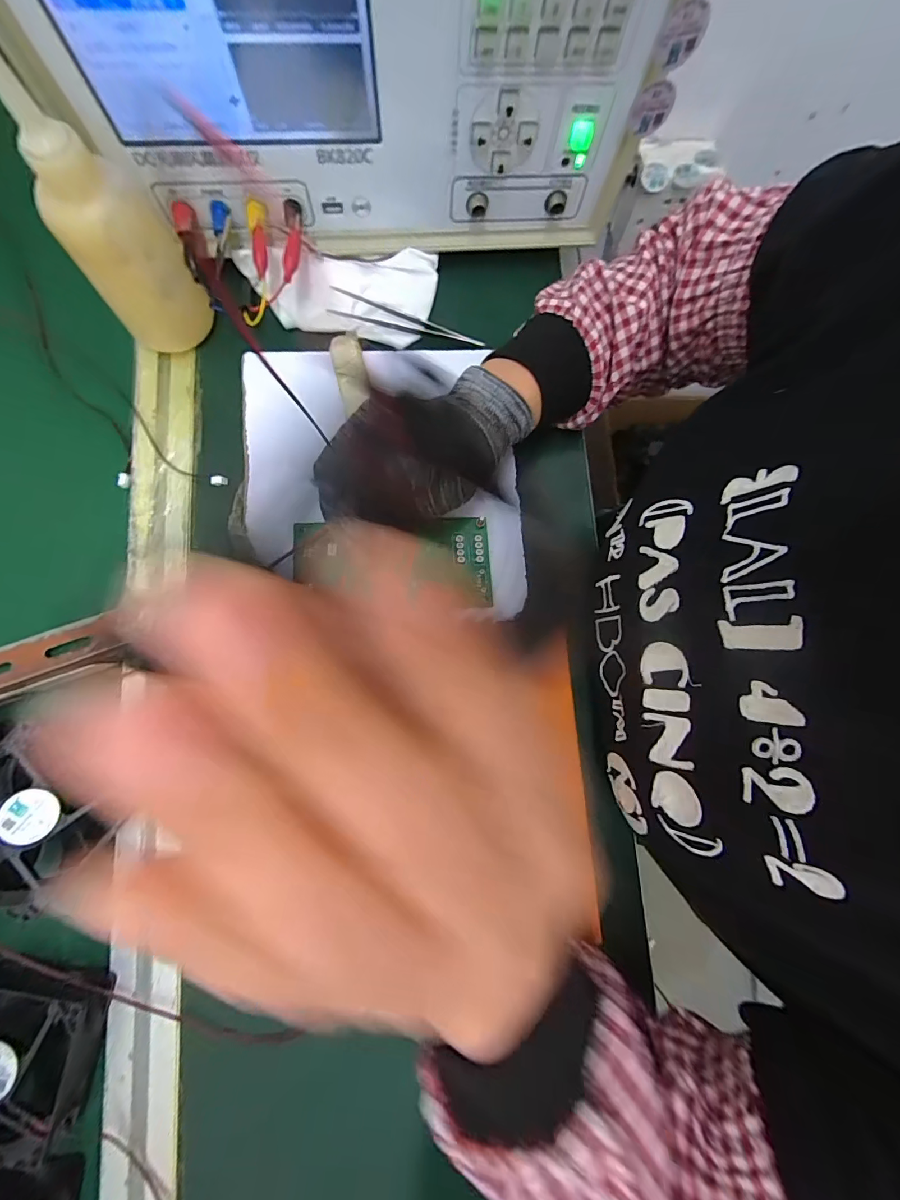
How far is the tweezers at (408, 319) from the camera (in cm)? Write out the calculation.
Opposite edges: (341, 295), (484, 343)
Real size across the view ~ 11.6 cm
Apparent size = sqrt((484 - 341)**2 + (343 - 295)**2) = 151 px
Focal length ~ 420 px
Distance from the camera = focal length * real size / apparent size = 420 * 11.6 / 151 = 32.3 cm
